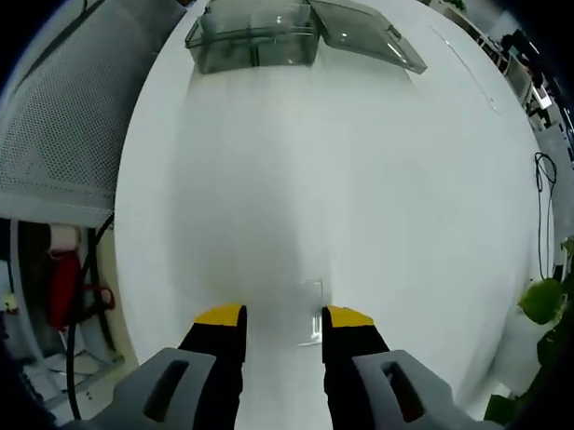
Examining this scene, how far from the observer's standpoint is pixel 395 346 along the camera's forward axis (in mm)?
114

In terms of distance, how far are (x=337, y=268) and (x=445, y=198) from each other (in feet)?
0.394

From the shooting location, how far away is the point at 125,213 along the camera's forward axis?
12.3 centimetres

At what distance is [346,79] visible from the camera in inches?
5.81

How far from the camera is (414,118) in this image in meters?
0.144

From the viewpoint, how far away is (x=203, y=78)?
0.471ft

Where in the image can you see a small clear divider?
(308,314)

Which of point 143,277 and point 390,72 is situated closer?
point 143,277

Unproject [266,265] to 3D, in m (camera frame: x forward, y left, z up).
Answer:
(0.122, 0.013, -0.032)

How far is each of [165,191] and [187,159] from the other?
0.096ft

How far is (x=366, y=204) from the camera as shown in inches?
5.11

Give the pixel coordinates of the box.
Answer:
[253, 38]

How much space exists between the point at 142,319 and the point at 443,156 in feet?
0.999

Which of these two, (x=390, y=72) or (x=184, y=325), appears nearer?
(x=184, y=325)

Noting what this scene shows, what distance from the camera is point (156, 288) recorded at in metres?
0.116

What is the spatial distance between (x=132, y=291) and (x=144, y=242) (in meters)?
0.045

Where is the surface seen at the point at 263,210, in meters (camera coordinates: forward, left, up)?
(0.127, 0.015, 0.003)

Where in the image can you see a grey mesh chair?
(65, 112)

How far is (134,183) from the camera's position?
0.416ft
